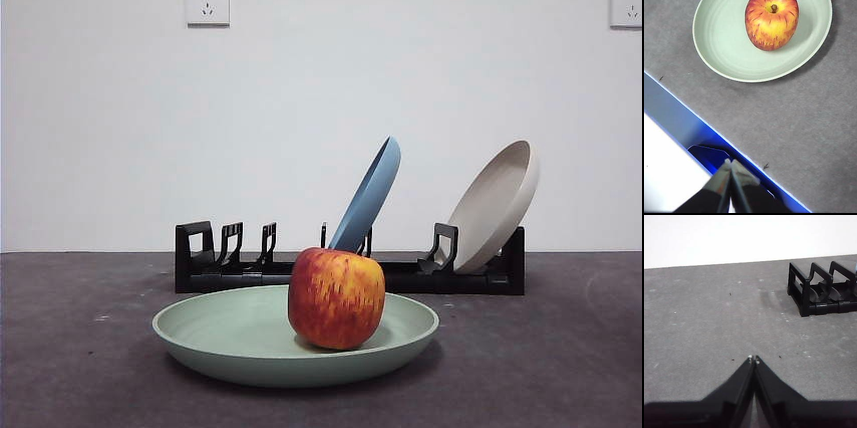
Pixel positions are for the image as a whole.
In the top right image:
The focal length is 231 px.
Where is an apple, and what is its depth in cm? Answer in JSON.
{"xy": [771, 23], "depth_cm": 28.3}
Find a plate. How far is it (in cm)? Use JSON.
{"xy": [727, 46], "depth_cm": 36.9}
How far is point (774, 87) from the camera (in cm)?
33.3
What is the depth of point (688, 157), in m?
0.34
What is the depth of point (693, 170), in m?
0.33
